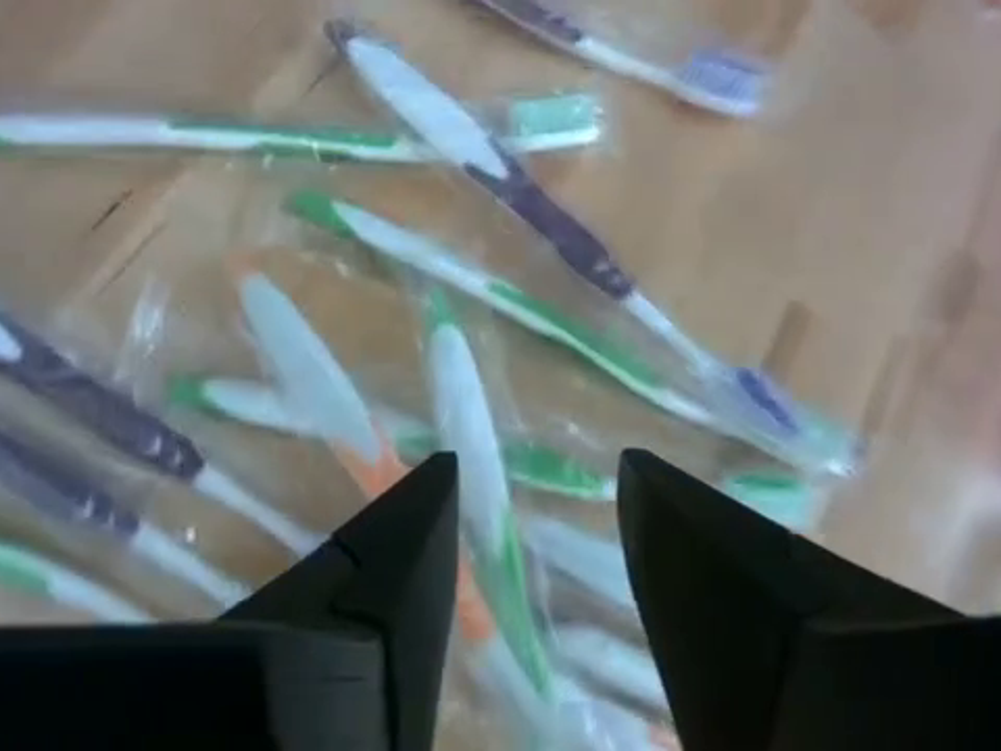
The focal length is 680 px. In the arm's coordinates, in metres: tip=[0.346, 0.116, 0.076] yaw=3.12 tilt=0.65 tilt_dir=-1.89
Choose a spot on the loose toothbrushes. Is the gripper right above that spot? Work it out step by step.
Loose toothbrushes: pixel (451, 418)
Spot straight below the gripper: (470, 513)
Offset right in the image ≈ -0.005 m
Offset up in the image ≈ 0.026 m
Image right, in the arm's axes = (cos(yaw), sin(yaw)) = (cos(3.12), sin(3.12)) = (-1.000, 0.022)
Image up, in the arm's axes = (-sin(yaw), cos(yaw)) = (-0.022, -1.000)
Move = offset right × image right + offset up × image up = -0.005 × (-1.000, 0.022) + 0.026 × (-0.022, -1.000) = (0.004, -0.026) m
Target = tip + move = (0.346, 0.116) + (0.004, -0.026) = (0.350, 0.090) m
Distance to move = √(0.004² + (-0.026)²) = 0.026 m
Lined up (within 0.02 m)? 0.026 ≥ 0.02, so no
